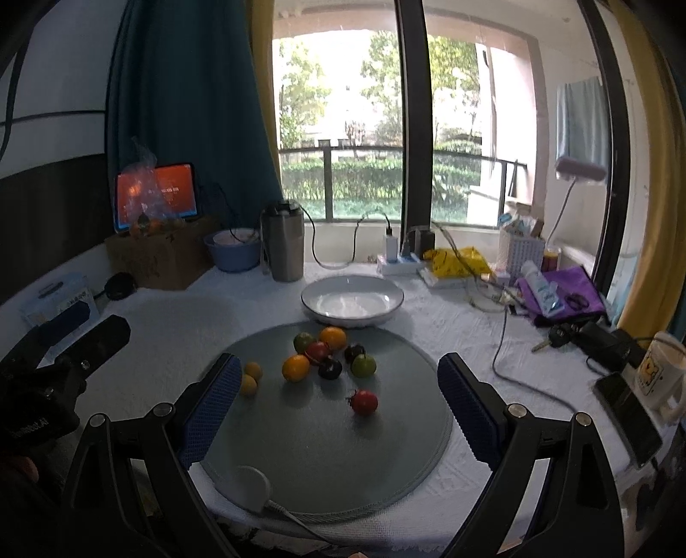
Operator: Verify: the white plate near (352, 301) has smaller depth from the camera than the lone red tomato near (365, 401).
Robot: no
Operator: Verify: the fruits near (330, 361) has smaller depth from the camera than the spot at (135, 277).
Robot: yes
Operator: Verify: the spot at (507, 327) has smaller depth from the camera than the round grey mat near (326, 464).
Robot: no
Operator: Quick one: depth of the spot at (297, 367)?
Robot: It's roughly 29.4 centimetres from the lens.
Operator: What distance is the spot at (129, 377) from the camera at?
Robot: About 27.7 centimetres from the camera.
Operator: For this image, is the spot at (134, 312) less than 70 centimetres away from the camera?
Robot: yes
